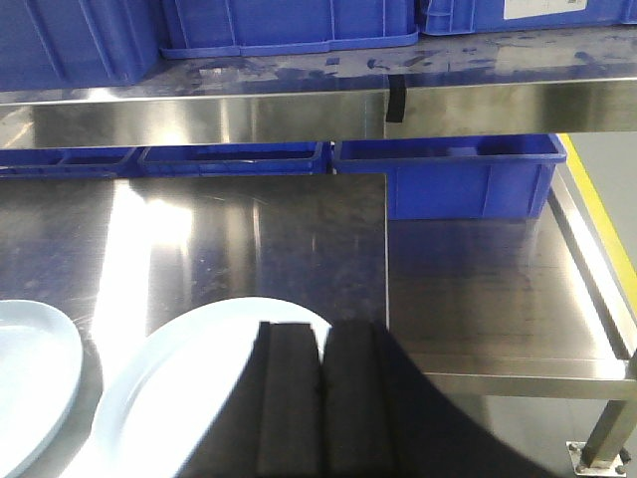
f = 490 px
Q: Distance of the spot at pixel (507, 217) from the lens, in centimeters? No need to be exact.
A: approx. 110cm
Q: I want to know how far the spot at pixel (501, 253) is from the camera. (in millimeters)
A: approx. 1016mm
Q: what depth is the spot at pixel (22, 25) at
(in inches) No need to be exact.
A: approx. 22in
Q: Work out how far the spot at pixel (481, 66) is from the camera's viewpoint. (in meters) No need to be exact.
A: approx. 0.55m
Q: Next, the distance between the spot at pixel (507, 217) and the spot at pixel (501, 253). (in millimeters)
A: approx. 119mm
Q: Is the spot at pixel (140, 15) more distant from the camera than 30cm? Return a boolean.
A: true
